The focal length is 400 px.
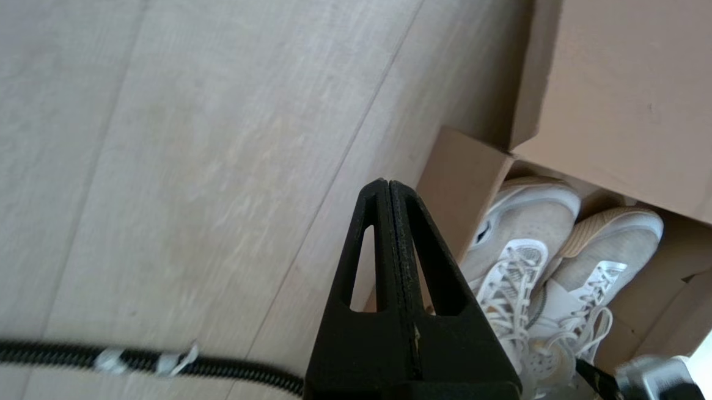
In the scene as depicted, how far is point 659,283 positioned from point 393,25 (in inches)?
17.12

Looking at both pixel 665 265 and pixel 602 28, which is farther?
pixel 665 265

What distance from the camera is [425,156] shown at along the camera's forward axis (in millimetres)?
417

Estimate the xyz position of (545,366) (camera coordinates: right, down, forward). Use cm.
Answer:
(19.5, 17.2, 40.2)

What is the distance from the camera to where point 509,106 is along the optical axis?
0.418 m

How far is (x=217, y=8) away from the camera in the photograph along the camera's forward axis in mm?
332

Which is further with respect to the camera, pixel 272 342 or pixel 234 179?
pixel 272 342

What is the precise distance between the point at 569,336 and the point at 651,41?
0.953 ft

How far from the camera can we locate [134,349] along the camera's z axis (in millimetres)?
423

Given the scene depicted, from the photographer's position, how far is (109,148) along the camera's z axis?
35.1cm

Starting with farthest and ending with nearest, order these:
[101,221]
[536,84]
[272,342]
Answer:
[272,342]
[101,221]
[536,84]

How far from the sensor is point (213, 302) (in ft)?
1.395

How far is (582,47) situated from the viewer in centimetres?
29.6

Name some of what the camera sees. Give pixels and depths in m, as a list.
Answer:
- sneakers (531,229): 0.404 m

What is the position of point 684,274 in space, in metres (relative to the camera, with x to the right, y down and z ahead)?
(0.378, 0.086, 0.449)

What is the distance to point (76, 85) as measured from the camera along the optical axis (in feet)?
1.081

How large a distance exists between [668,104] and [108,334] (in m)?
0.582

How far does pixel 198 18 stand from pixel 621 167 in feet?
1.234
